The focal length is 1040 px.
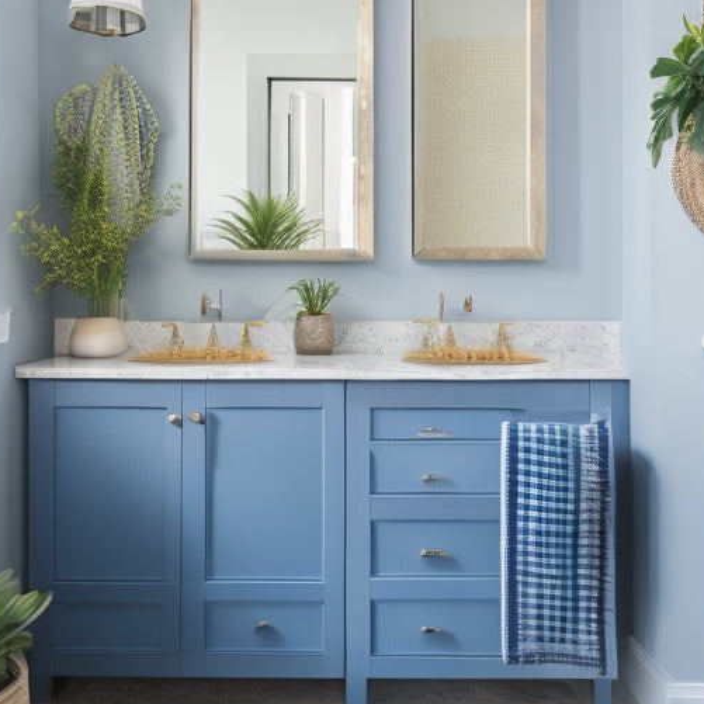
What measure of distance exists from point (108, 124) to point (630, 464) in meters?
1.80

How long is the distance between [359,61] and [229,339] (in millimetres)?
934

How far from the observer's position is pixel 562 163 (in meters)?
3.19

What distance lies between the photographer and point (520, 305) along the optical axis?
323 cm

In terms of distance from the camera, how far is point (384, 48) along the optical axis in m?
3.17

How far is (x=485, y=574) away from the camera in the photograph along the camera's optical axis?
2.73 meters

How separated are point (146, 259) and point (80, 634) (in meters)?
1.14

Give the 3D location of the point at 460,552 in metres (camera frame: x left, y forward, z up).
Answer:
(-0.28, 2.72, -0.53)

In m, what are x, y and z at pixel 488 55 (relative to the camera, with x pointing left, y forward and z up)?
(-0.41, 3.16, 0.90)

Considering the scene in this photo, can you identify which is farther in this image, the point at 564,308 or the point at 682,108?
the point at 564,308

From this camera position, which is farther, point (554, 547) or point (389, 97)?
point (389, 97)

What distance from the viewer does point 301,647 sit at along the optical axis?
275cm

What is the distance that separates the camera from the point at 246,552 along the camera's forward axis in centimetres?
274

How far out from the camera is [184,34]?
124 inches

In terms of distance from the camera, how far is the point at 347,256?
10.4 feet

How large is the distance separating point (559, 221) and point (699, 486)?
37.9 inches

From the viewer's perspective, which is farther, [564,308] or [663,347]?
[564,308]

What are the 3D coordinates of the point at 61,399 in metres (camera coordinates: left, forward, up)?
(0.78, 2.75, -0.13)

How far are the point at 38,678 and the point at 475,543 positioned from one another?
1220mm

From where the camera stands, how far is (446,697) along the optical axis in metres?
2.91

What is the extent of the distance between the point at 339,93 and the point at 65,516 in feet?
4.87
